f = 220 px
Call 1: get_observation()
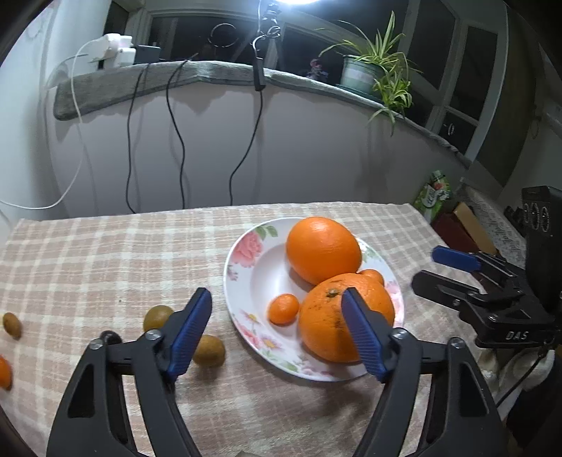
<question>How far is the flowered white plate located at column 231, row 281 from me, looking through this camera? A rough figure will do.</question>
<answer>171 mm or so.</answer>
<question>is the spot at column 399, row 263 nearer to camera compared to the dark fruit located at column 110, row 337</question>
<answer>No.</answer>
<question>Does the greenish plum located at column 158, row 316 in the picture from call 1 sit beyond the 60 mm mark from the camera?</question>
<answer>Yes.</answer>
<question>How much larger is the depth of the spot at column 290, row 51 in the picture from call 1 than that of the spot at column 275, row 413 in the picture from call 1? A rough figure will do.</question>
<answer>About 714 mm further away.</answer>
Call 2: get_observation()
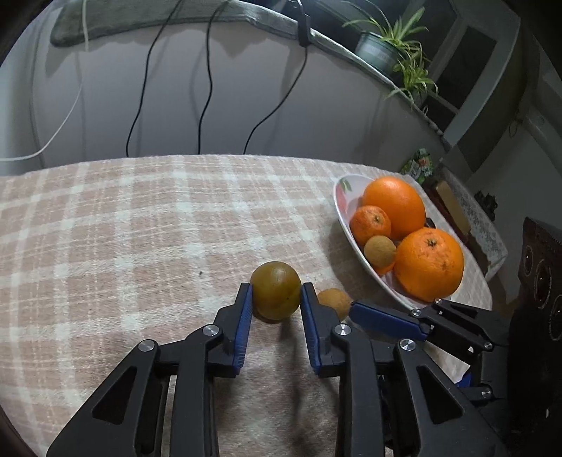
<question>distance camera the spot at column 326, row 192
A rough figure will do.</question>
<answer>I'd estimate 252 mm.</answer>
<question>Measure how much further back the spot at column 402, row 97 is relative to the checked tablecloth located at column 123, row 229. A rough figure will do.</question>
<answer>Estimated 348 mm.</answer>
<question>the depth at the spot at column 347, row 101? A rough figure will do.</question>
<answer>The camera is 435 mm from the spot at column 347, row 101.</answer>
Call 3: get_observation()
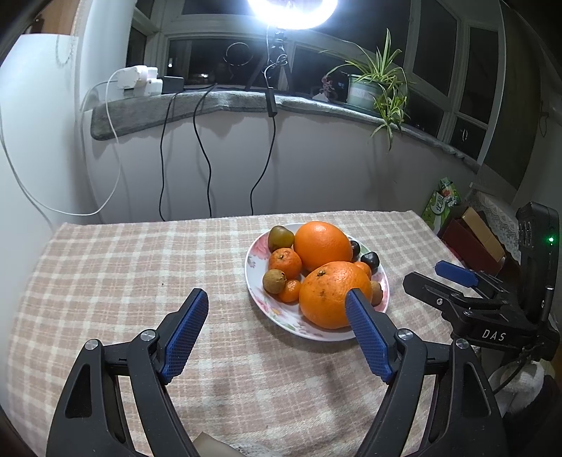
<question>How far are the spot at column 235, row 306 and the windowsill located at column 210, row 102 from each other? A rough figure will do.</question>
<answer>About 388 mm, straight-line.</answer>
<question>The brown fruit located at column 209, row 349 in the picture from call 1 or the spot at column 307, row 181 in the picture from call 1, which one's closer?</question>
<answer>The brown fruit located at column 209, row 349 in the picture from call 1.</answer>
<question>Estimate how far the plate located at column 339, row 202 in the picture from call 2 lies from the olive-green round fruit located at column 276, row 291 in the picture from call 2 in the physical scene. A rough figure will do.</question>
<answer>approx 110 mm</answer>
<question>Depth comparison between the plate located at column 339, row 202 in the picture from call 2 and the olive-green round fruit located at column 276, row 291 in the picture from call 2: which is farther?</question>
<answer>The plate is the farther one.</answer>
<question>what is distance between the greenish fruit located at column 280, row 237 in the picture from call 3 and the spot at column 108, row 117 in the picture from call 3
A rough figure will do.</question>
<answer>Roughly 446 mm in a straight line.</answer>
